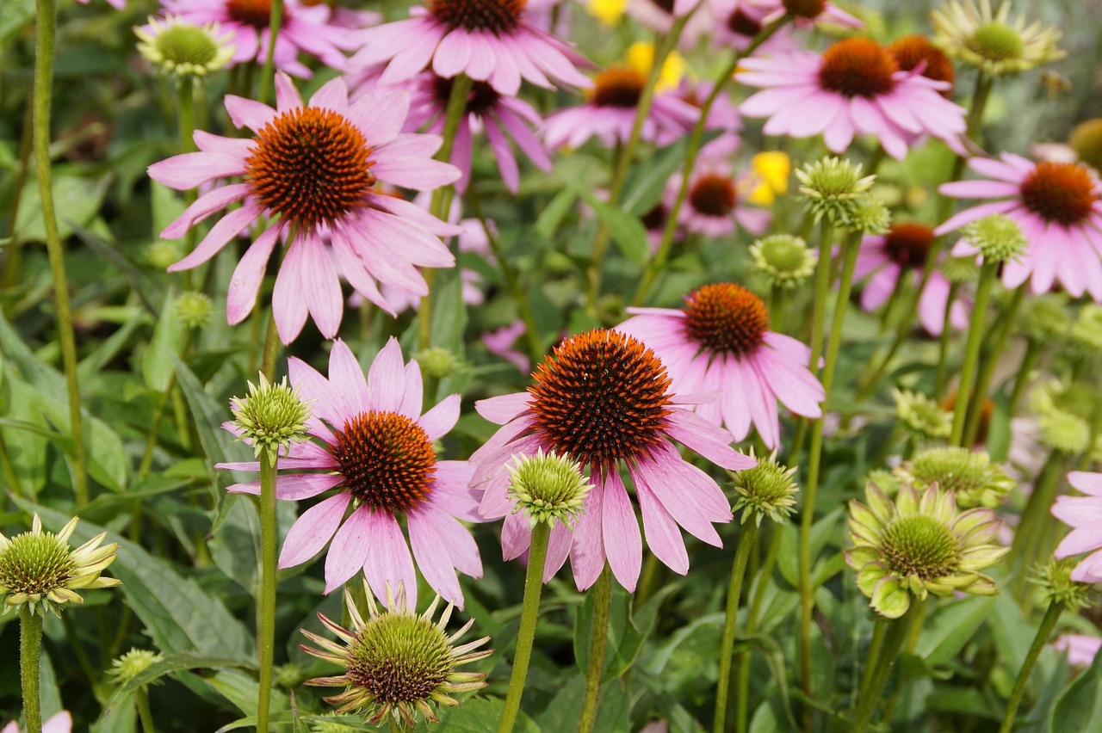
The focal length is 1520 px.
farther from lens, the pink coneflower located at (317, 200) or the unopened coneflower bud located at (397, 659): pink coneflower
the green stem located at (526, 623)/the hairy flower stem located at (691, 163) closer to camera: green stem
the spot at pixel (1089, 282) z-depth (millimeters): 555
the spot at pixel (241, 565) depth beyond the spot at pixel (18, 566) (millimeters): 130
